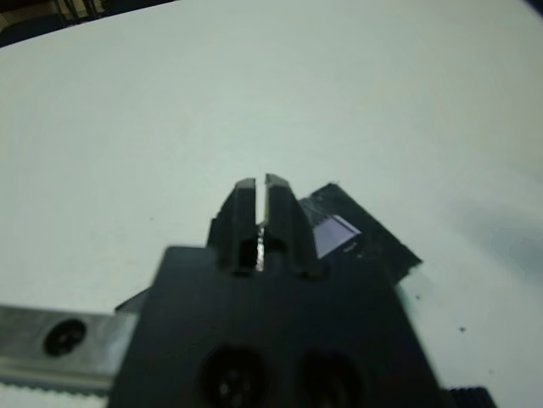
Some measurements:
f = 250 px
camera to the spot at pixel 182,206 distance pls
(Unit: m) Just the number.
0.125

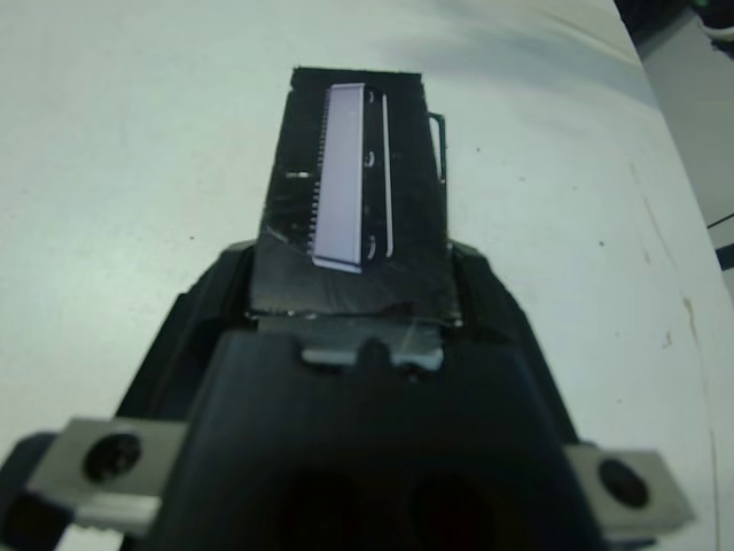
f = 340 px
camera to the spot at pixel 721,333 distance pls
(Unit: m) Just the number.
0.191

